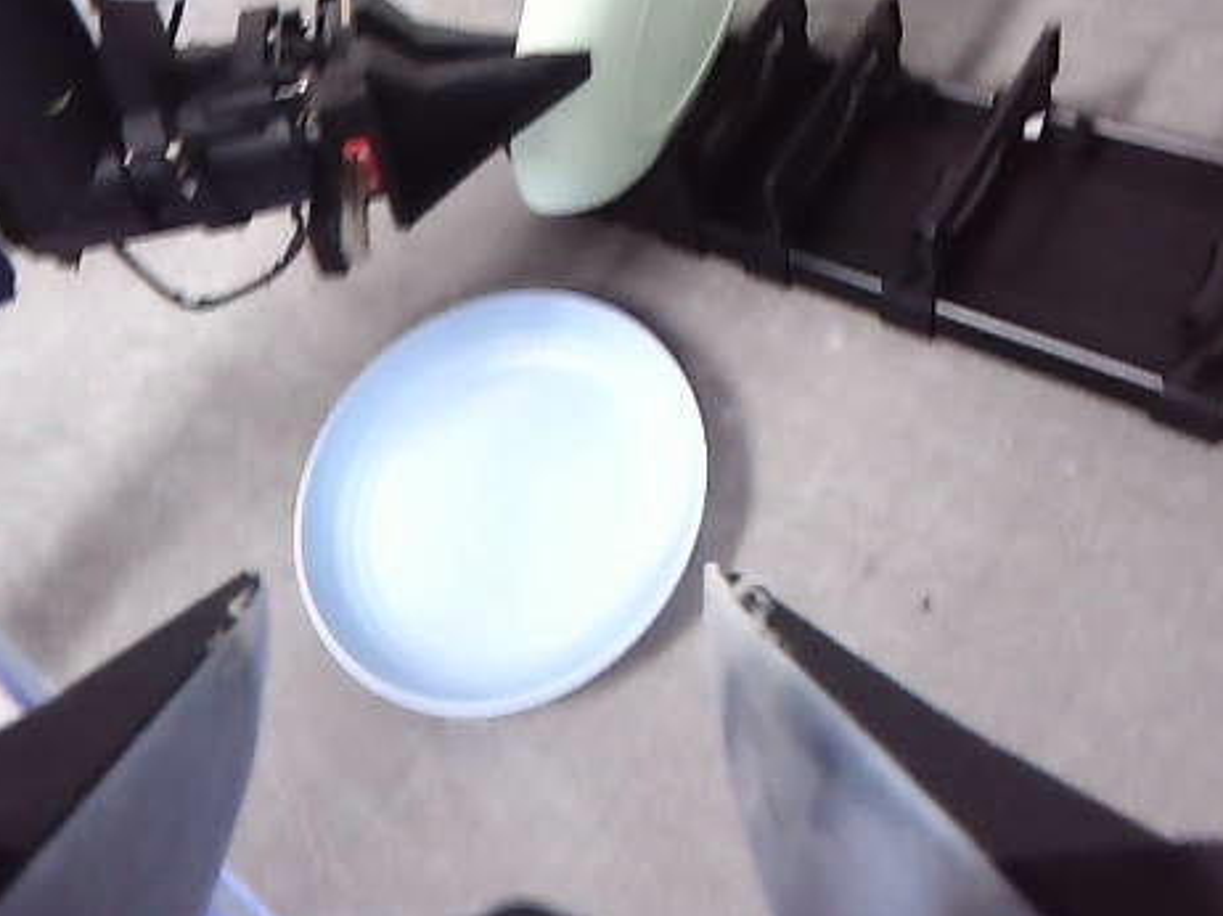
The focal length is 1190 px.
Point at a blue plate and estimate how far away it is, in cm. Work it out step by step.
Location: (501, 496)
Edge pixels: (355, 676), (650, 332)
Apparent size = √((650 − 355)² + (676 − 332)²) = 453 px
Real size ≈ 19.8 cm
Depth = focal length × real size ÷ apparent size = 1190 × 19.8 ÷ 453 = 52.0 cm
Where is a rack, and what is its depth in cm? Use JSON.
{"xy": [1070, 247], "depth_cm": 49.4}
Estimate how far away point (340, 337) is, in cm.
63.8
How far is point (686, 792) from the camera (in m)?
0.46
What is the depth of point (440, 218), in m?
0.65
